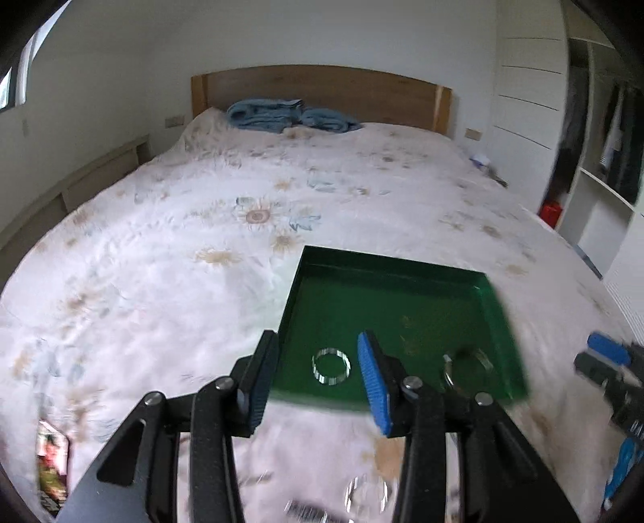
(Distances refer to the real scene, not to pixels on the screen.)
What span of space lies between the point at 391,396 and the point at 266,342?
0.183ft

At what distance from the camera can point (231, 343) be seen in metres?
0.26

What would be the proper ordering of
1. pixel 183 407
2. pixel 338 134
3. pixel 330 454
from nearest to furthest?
pixel 183 407, pixel 330 454, pixel 338 134

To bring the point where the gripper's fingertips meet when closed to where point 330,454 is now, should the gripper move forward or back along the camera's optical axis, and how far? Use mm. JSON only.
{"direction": "forward", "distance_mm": 49}

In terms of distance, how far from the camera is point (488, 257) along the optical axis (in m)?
0.43

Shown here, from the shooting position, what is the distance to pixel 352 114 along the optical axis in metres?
1.40

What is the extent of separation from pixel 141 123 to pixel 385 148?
1.78m

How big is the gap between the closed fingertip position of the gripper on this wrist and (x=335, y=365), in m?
0.14

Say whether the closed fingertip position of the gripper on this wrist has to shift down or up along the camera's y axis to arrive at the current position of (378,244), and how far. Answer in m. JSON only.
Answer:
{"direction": "up", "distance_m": 0.083}

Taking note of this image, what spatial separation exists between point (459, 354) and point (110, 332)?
0.47m

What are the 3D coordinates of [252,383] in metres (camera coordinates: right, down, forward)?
(-0.021, 0.036, 0.072)

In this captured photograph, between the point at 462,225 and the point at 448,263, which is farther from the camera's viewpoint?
the point at 462,225

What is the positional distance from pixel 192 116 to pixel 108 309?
168.3cm

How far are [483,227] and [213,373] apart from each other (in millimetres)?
658

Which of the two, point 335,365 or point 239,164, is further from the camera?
point 239,164

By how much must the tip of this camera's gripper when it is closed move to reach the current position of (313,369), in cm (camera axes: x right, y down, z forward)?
(-0.6, 6.9, 11.8)

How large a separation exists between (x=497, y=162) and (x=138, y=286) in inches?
91.57

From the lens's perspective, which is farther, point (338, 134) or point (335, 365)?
point (338, 134)

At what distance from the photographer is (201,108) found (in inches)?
51.49

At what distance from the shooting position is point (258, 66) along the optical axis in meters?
1.18

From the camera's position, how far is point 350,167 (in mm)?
804

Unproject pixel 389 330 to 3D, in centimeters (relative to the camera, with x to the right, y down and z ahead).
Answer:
(8.7, 7.3, 29.3)

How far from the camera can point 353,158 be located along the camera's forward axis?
917mm

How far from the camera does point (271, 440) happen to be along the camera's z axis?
0.19 m

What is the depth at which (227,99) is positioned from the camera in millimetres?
1298

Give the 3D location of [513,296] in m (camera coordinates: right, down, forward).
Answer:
(0.348, 0.045, 0.341)

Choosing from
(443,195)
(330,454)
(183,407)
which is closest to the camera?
(183,407)
